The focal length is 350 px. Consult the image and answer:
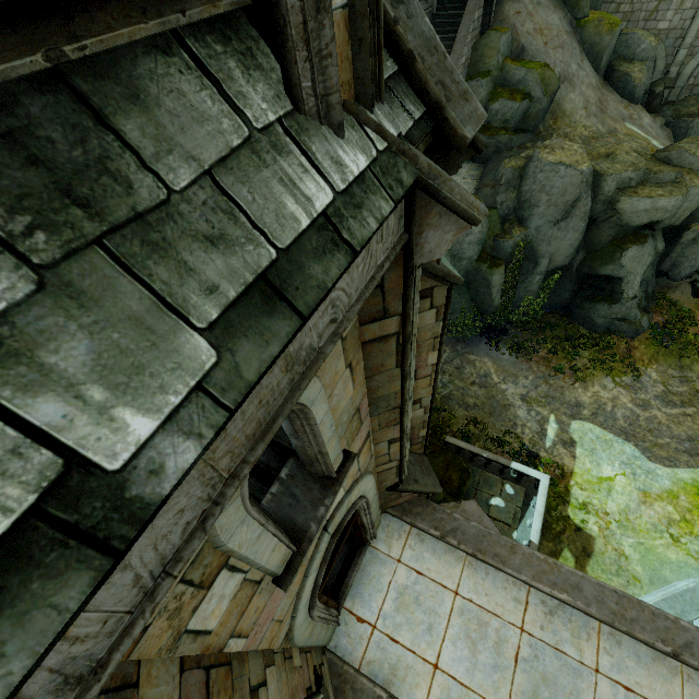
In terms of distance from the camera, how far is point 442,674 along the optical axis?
6602 millimetres

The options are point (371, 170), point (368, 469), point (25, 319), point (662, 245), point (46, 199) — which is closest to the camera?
point (25, 319)

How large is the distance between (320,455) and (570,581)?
7.00m

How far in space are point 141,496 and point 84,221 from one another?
2.83 feet

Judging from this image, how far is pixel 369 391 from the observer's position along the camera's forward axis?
4.29 meters

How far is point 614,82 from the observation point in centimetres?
1964

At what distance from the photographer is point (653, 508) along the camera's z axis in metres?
13.1

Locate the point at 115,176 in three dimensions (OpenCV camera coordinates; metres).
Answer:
(-0.77, -0.57, 1.15)

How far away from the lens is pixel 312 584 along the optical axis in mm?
4551

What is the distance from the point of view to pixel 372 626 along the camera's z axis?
7.16 m

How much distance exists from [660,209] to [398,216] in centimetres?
1811

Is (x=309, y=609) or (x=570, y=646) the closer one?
(x=309, y=609)

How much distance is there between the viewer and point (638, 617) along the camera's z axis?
21.8 feet

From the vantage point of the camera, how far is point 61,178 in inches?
41.8

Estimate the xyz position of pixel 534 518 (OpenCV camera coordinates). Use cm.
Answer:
(610, 556, 1152)

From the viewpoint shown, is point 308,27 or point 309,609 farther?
point 309,609

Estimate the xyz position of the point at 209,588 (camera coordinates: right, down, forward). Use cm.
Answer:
(-95, 161, 236)

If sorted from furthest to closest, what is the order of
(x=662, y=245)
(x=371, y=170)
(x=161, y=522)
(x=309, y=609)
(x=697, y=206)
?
(x=662, y=245) → (x=697, y=206) → (x=309, y=609) → (x=371, y=170) → (x=161, y=522)

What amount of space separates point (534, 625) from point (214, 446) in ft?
28.1

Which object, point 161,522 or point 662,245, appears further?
point 662,245

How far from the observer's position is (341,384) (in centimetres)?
343

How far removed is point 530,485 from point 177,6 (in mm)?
15243

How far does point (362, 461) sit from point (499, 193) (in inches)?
628
